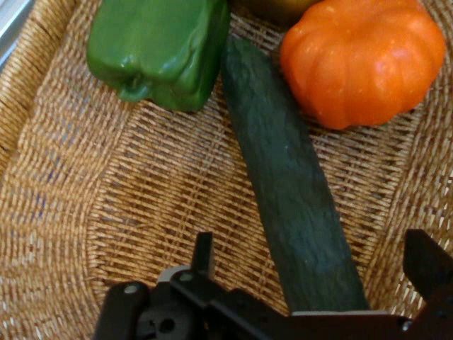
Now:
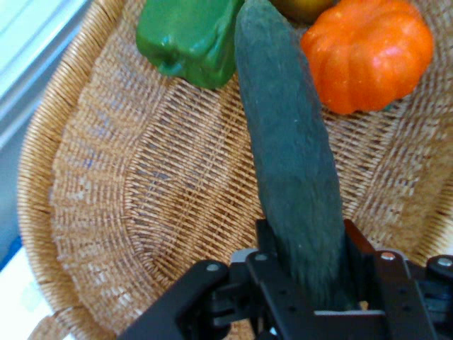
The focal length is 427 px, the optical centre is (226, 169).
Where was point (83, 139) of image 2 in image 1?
[28, 189]
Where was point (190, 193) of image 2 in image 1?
[170, 240]
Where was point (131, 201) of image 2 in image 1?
[96, 257]
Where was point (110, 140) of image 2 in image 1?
[64, 183]
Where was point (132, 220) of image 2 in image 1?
[100, 282]
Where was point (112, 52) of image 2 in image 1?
[58, 77]
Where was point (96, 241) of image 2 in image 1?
[56, 315]
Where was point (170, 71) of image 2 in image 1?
[134, 96]
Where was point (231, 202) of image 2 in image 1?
[223, 248]
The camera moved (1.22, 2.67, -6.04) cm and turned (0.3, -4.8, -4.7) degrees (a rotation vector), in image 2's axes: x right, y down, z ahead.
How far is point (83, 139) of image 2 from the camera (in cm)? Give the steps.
Same point in image 1: (28, 189)
Lens distortion: small
With the camera's turn undone = (28, 189) rotated by (-0.3, 4.8, 4.7) degrees = (69, 176)
Shift in y = 176 - 139 = 37 px
Pixels from centre = 176 - 169 = 7 px
Depth = (focal length * move down - pixels from centre * move ahead) / shift = (427 * 2.67 - 7 * (-6.04)) / 37 = (1140.09 - (-42.28)) / 37 = 1182.37 / 37 = 32.0 cm
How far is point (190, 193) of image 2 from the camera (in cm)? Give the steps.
Same point in image 1: (170, 240)
Lens distortion: small
With the camera's turn undone = (170, 240) rotated by (-0.3, 4.8, 4.7) degrees = (200, 238)
Shift in y = 238 - 193 = 45 px
Pixels from centre = 238 - 169 = 69 px
Depth = (focal length * move down - pixels from centre * move ahead) / shift = (427 * 2.67 - 69 * (-6.04)) / 45 = (1140.09 - (-416.76)) / 45 = 1556.85 / 45 = 34.6 cm
